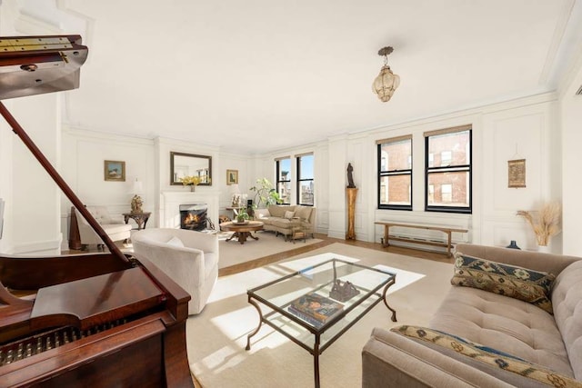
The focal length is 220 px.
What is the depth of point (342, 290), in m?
2.02
